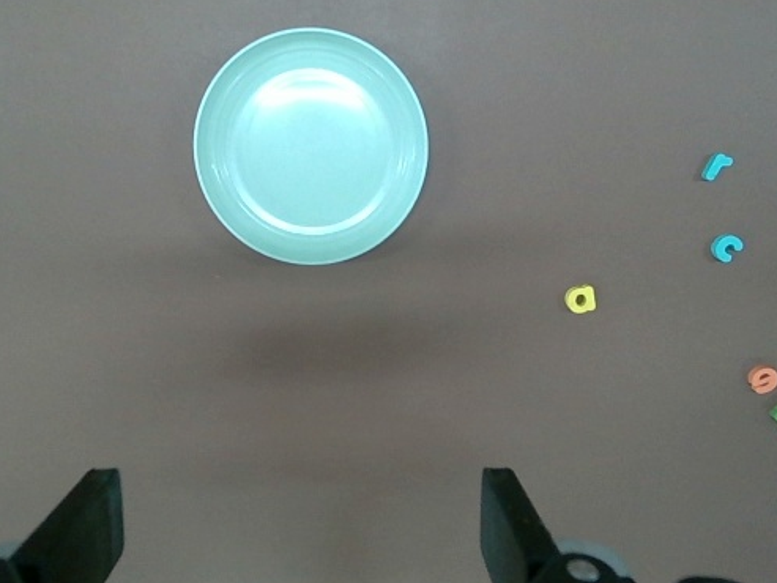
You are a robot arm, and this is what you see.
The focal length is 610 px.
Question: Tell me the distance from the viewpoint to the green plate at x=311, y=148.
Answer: 53.0 centimetres

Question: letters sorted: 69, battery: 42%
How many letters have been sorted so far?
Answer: 69 letters

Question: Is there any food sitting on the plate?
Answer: No, it's empty.

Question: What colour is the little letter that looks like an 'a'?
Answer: The small letter 'a' is yellow.

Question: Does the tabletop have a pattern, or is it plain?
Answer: The tabletop is a plain grey-brown surface with no bold pattern.

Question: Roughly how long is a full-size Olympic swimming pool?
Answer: An Olympic swimming pool is 50 metres long.

